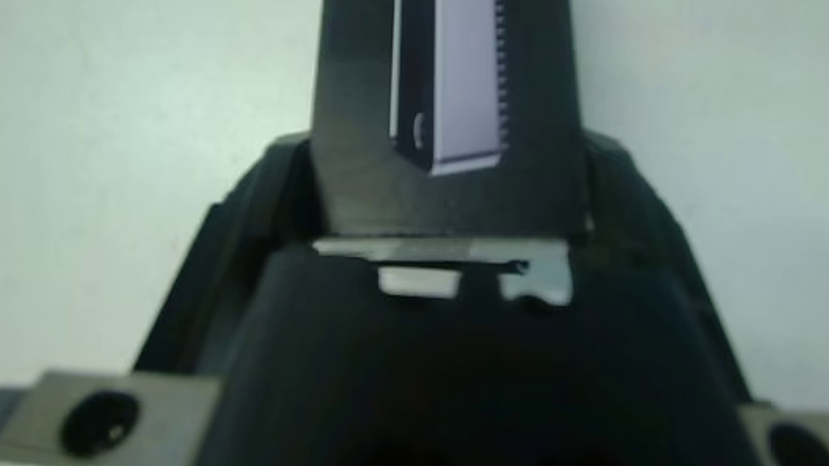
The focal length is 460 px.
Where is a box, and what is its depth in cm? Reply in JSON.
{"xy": [446, 120], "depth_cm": 9.6}
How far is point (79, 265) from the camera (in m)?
0.150
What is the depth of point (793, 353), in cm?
14.4
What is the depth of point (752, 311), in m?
0.146
